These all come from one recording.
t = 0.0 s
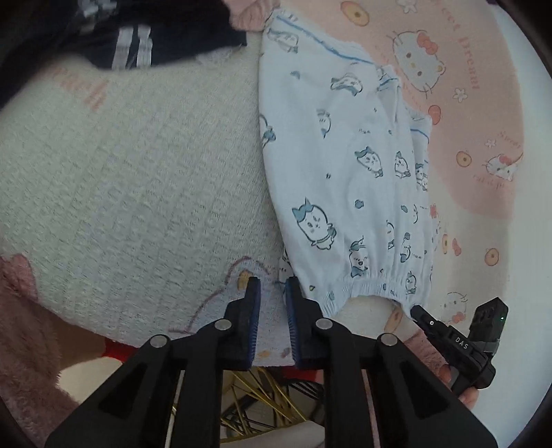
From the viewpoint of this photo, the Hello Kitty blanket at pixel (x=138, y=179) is 102 mm away.
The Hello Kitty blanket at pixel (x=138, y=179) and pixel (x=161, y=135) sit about 30 mm from each other.
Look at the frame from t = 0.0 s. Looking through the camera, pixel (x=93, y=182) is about 87 mm away.
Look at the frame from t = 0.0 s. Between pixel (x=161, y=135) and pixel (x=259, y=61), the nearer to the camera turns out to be pixel (x=161, y=135).
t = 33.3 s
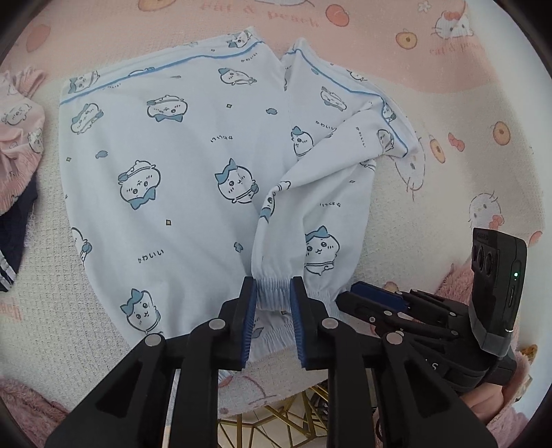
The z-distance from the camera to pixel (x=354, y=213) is 188 mm.
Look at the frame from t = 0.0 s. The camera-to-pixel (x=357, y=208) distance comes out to 183 mm.
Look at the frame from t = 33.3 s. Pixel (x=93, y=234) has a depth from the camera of 121 mm.
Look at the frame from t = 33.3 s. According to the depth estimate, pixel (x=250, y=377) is 155 mm from the camera.
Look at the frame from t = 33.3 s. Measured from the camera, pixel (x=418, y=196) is 261 mm away.
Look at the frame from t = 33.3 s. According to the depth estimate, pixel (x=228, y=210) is 161 mm from the camera.
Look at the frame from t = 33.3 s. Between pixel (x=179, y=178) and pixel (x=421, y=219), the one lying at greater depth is pixel (x=421, y=219).
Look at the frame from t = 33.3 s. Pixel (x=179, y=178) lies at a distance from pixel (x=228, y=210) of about 47 mm.
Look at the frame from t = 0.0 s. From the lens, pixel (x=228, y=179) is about 132 mm away.
